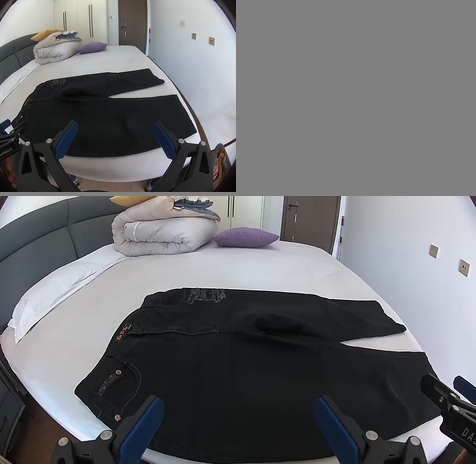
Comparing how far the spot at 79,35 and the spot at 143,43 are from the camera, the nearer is the spot at 79,35.
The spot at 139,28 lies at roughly 2.17 metres from the camera.
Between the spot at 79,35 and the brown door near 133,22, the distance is 1.62 metres.
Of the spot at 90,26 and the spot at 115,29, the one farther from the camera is the spot at 115,29.
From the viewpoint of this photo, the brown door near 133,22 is 2.07 metres away.
